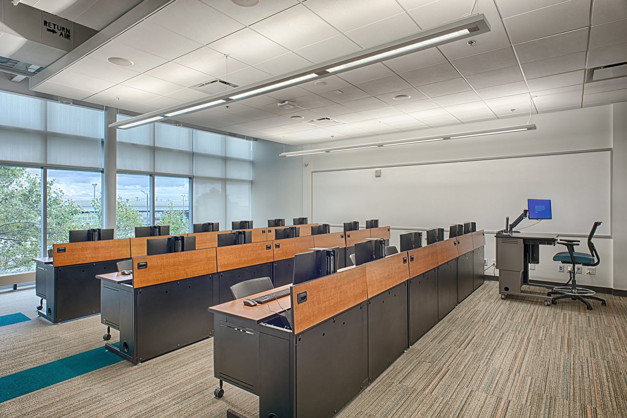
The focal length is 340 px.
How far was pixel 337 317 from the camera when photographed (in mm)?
2424

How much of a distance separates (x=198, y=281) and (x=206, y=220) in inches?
230

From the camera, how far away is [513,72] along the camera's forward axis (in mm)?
4488

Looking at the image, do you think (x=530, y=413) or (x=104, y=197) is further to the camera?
(x=104, y=197)

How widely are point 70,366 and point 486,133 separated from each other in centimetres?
649

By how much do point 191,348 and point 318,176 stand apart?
6.98m

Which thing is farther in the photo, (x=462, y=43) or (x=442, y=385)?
(x=462, y=43)

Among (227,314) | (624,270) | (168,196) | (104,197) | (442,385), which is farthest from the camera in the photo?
(168,196)

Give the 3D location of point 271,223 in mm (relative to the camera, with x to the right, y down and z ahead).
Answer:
(-991, 338, 8188)

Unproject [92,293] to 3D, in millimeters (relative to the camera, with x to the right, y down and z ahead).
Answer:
(-3027, 1150, 4707)

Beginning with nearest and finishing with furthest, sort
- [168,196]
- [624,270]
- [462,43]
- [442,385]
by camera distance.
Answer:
[442,385]
[462,43]
[624,270]
[168,196]

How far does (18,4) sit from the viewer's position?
393 centimetres

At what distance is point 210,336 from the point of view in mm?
3965

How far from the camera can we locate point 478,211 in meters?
7.34

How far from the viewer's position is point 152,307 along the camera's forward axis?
3354 millimetres

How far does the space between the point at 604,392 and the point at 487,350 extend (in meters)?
0.96

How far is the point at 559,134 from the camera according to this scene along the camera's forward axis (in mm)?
6410

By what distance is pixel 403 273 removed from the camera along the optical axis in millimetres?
3393

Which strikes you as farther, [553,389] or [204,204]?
[204,204]

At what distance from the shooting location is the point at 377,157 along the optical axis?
348 inches

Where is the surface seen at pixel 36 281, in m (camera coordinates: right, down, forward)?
(-4.12, 1.08, 5.11)

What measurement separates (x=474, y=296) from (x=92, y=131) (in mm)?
8049

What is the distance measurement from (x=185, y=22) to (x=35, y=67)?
425 cm
